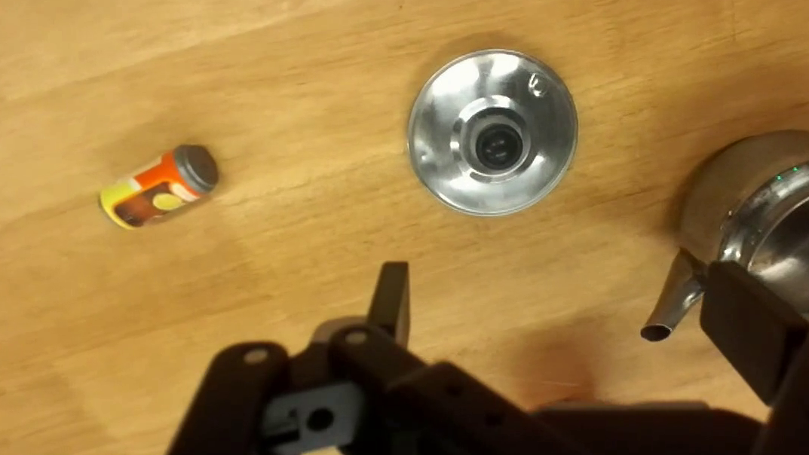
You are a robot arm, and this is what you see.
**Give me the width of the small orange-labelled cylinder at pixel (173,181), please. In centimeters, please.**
I'd estimate 2.6 cm.

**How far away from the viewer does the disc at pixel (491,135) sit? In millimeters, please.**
That's 292 mm.

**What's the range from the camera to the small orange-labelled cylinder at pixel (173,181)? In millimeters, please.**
Close to 284 mm.

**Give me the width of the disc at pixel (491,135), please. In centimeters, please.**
I'd say 9.4 cm.

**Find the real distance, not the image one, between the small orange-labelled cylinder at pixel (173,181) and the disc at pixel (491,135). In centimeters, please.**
approx 16.6 cm

